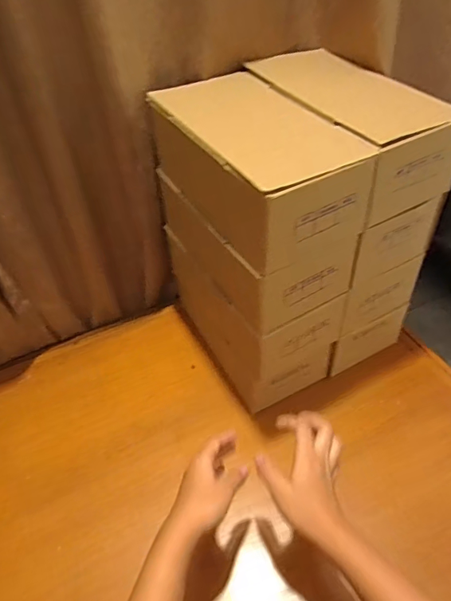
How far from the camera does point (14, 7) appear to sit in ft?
1.447

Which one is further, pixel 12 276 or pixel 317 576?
pixel 12 276

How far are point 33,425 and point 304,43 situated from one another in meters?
0.691

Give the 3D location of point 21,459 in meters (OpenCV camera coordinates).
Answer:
(-0.296, 0.230, 0.652)

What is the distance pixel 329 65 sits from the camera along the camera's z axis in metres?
0.600

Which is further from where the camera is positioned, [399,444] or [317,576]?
[399,444]

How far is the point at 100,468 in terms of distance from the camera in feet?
2.107

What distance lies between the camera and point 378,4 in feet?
1.720

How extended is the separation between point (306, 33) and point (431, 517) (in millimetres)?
677

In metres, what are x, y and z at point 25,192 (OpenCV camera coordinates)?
(-0.270, -0.146, 0.607)

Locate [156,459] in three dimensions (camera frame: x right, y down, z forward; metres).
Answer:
(-0.100, 0.231, 0.654)

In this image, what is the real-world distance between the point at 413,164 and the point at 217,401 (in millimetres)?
436

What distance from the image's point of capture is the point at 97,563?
56.6 centimetres

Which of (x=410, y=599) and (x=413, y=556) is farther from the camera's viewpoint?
(x=413, y=556)

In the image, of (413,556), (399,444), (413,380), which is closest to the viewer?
(413,556)

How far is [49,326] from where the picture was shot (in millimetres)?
773

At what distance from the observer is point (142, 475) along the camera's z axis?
63.8 cm

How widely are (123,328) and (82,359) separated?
3.49 inches

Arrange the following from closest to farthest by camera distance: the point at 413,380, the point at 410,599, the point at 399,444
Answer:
the point at 410,599 → the point at 399,444 → the point at 413,380

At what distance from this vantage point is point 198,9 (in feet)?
1.726

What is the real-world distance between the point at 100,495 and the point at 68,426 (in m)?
0.119

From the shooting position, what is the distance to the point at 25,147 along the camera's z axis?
1.881ft

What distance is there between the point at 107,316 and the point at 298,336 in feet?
1.286
